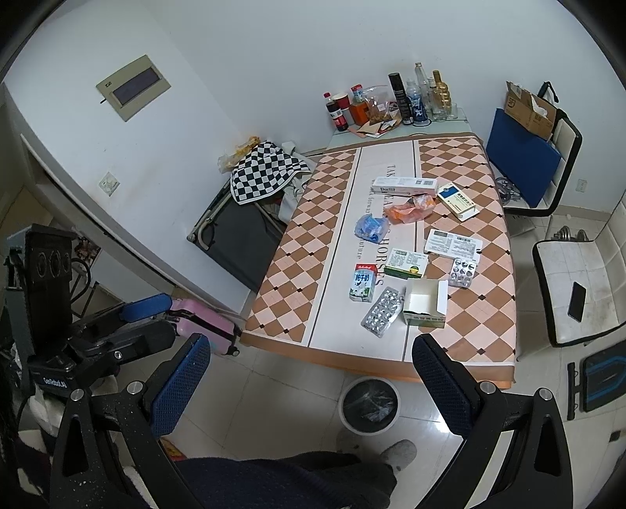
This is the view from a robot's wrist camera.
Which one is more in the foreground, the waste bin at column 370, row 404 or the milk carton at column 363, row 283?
the milk carton
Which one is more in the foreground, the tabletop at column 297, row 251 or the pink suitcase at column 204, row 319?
the tabletop
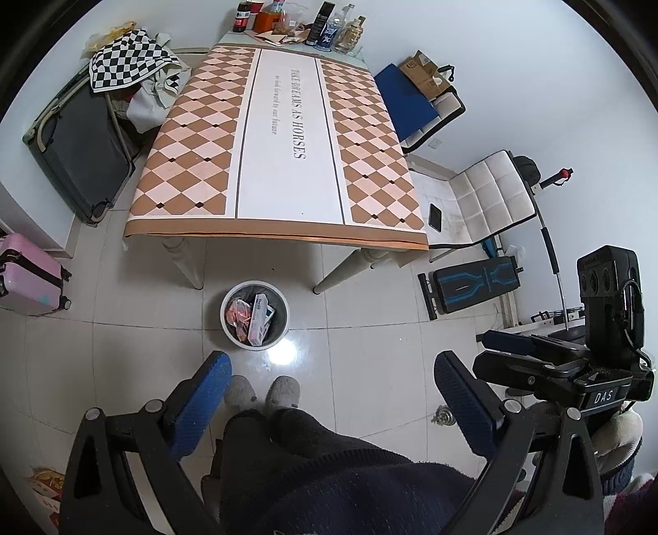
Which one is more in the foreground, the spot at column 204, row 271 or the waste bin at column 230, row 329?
the waste bin at column 230, row 329
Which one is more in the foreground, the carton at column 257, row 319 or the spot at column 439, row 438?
the carton at column 257, row 319
